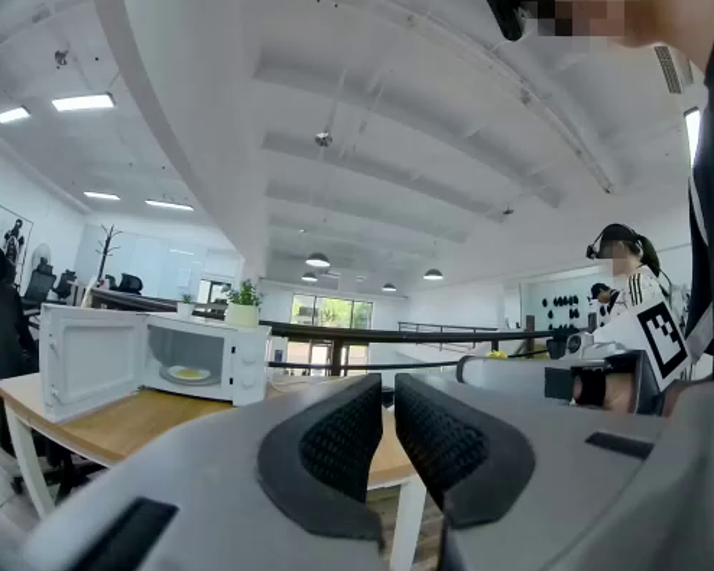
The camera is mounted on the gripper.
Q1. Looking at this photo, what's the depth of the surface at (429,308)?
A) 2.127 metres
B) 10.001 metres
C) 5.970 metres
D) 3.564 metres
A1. C

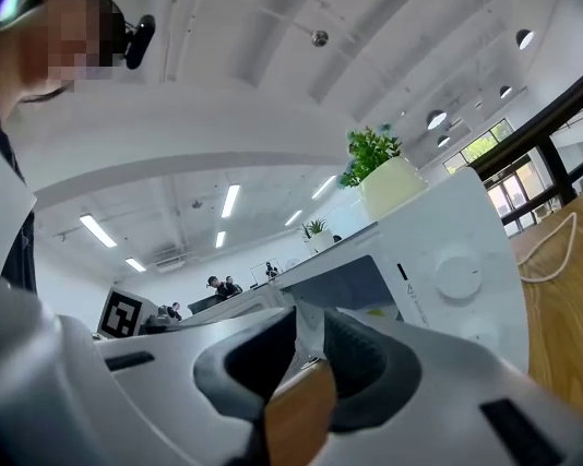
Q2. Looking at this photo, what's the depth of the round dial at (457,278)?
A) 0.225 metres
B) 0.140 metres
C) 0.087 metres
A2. C

